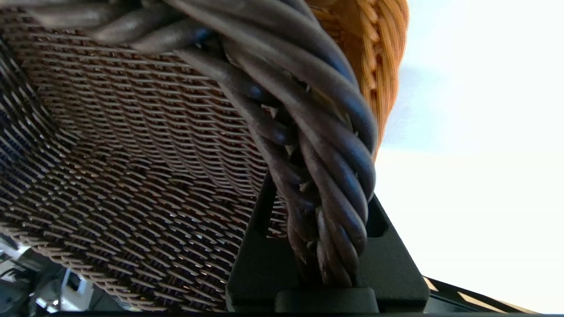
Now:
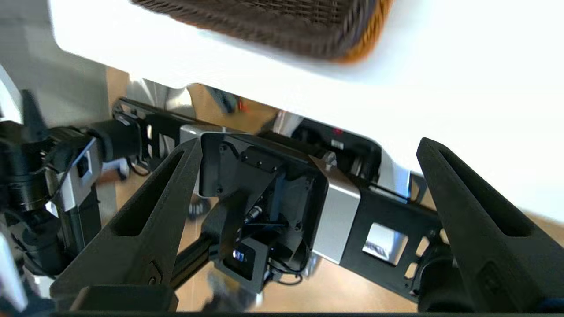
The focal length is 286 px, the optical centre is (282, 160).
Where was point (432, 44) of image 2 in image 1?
[461, 133]
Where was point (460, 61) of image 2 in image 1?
[501, 153]
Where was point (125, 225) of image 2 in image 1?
on the gripper
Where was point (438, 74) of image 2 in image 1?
[471, 166]
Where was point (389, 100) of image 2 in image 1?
[408, 188]
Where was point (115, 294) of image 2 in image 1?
on the gripper
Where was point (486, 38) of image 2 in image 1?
[540, 129]
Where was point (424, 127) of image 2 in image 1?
[452, 215]
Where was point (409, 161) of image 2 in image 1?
[435, 244]
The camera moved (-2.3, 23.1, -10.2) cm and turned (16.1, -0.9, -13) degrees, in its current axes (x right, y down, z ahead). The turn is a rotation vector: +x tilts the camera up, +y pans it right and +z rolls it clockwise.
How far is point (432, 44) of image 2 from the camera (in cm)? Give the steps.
Same point in image 1: (461, 133)
Lens distortion: small
With the camera's turn undone = (461, 133) rotated by (-16.1, 0.9, 13) degrees = (466, 257)
Disparity in y = 257 − 44 = 213 px
Pixels from centre = 257 − 160 = 97 px
Depth = (focal length × move down − pixels from centre × move ahead) ÷ disparity = (286 × 23.1 − 97 × (-10.2)) ÷ 213 = (6606.6 − (-989.4)) ÷ 213 = 7596 ÷ 213 = 35.7 cm
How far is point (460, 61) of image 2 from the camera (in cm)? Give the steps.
Same point in image 1: (501, 153)
Lens distortion: small
With the camera's turn undone = (501, 153) rotated by (-16.1, 0.9, 13) degrees = (508, 290)
Disparity in y = 290 − 61 = 229 px
Pixels from centre = 290 − 160 = 130 px
Depth = (focal length × move down − pixels from centre × move ahead) ÷ disparity = (286 × 23.1 − 130 × (-10.2)) ÷ 229 = (6606.6 − (-1326)) ÷ 229 = 7932.6 ÷ 229 = 34.6 cm
